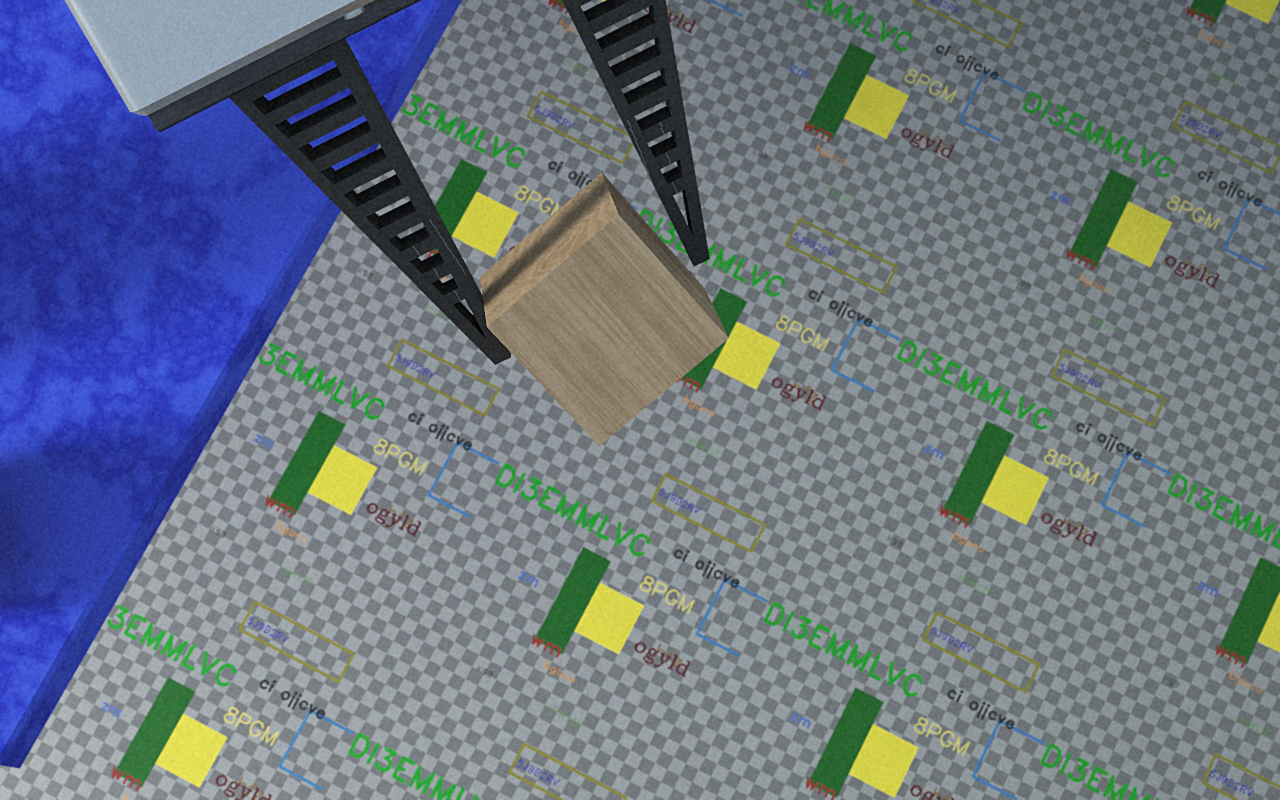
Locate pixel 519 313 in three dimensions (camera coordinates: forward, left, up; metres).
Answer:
(0.463, 0.027, 0.019)

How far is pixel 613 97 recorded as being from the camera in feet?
1.52

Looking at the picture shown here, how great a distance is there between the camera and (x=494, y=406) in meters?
1.51

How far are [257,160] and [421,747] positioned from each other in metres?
0.68

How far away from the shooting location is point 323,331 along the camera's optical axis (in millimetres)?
1522

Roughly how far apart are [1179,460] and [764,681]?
340 mm

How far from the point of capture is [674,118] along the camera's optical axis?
0.47m

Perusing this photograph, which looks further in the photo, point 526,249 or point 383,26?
point 383,26

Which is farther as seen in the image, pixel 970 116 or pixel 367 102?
pixel 970 116

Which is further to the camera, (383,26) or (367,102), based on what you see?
(383,26)

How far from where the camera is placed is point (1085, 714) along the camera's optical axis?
1.46 meters

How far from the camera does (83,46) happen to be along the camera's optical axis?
0.87 m

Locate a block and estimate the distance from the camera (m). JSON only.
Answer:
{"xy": [600, 310], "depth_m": 0.465}

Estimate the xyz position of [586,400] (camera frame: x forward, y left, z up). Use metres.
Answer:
(0.472, 0.012, 0.000)

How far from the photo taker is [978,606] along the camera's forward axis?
1480 mm

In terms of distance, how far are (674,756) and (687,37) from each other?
0.54 m

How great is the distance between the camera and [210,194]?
2.822 feet

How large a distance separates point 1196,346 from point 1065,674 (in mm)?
261
